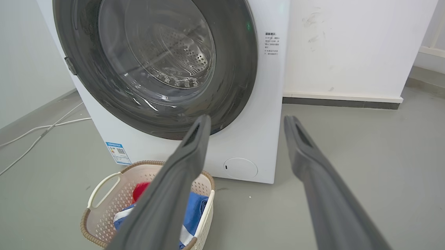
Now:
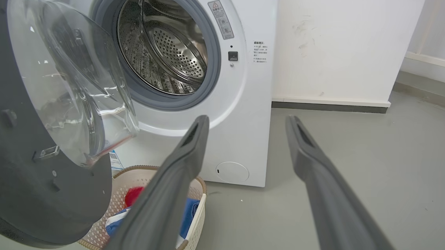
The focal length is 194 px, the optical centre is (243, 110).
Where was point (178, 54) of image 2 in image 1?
[184, 49]
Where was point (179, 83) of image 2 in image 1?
[185, 77]
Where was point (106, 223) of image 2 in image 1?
[114, 218]
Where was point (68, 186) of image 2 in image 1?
moved
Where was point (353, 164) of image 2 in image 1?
[364, 161]
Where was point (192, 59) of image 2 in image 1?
[199, 54]
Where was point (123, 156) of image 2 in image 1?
[130, 151]
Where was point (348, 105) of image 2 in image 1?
[359, 101]
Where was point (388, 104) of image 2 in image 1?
[400, 100]
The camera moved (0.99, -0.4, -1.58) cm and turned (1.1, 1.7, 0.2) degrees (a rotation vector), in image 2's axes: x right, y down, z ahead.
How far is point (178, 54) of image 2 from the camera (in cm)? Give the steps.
In image 1: (184, 49)
Lens distortion: small
With the camera's turn undone = (184, 49) rotated by (-1.1, -1.7, -0.2) degrees = (178, 53)
Disparity in y = 53 − 54 = -1 px, too small to triangulate
Depth ≈ 86.8 cm
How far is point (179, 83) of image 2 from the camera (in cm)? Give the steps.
In image 1: (185, 77)
Lens distortion: small
With the camera's turn undone = (185, 77) rotated by (-1.1, -1.7, -0.2) degrees = (179, 81)
Disparity in y = 81 − 83 = -2 px, too small to triangulate
Depth ≈ 84.8 cm
